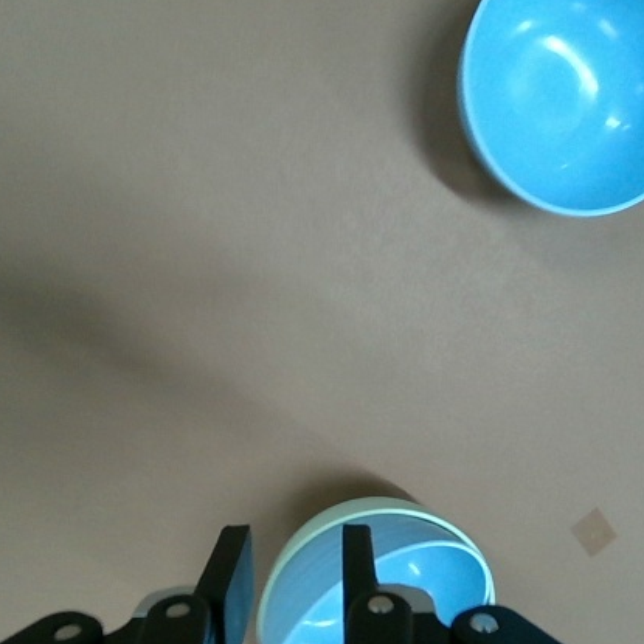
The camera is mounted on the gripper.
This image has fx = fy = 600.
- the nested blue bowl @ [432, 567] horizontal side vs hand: right
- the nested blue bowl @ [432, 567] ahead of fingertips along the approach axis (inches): 7.6
